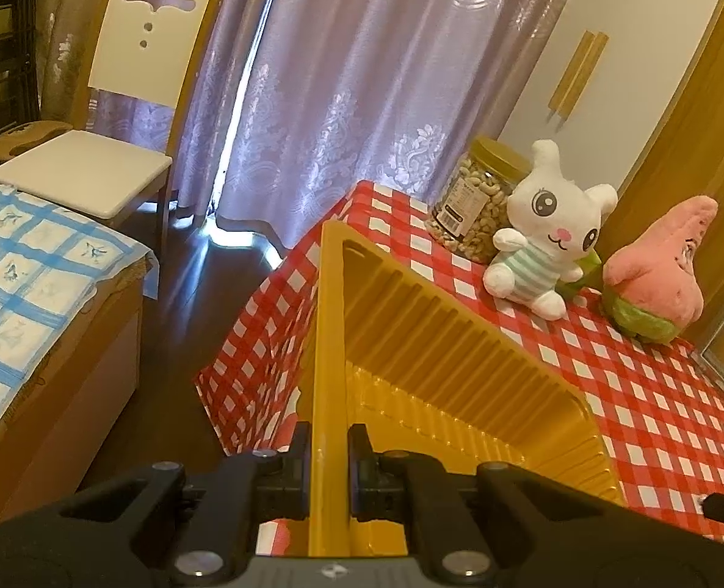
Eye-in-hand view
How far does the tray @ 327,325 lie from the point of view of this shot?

The tray @ 327,325 lies at roughly 17.4 cm from the camera.

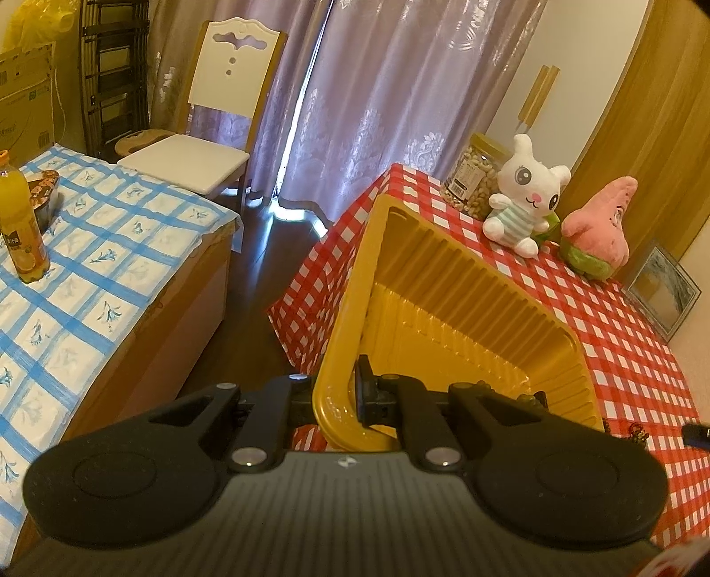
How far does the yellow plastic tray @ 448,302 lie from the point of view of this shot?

The yellow plastic tray @ 448,302 lies at roughly 27.7 cm from the camera.

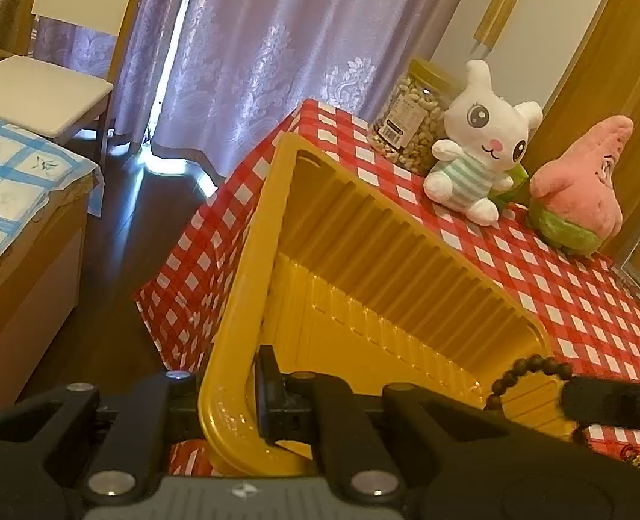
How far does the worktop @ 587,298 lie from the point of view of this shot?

The worktop @ 587,298 lies at roughly 60.8 cm from the camera.

